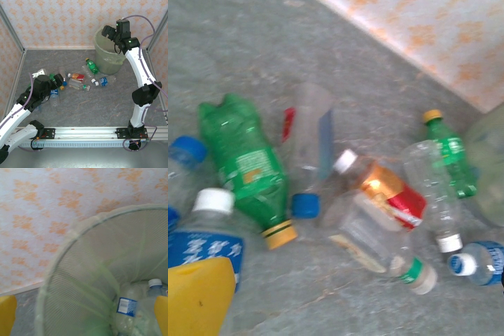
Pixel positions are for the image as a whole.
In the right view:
> Estimate the actual length of the bottles at (247, 164). Answer in centimeters.
About 15.3 cm, I think.
> Looking at the bottles at (247, 164), how wide is it in centimeters?
About 5.6 cm.
> Estimate how far from the lens the bottles at (247, 164) is. Answer in centimeters.
Estimated at 25.9 cm.
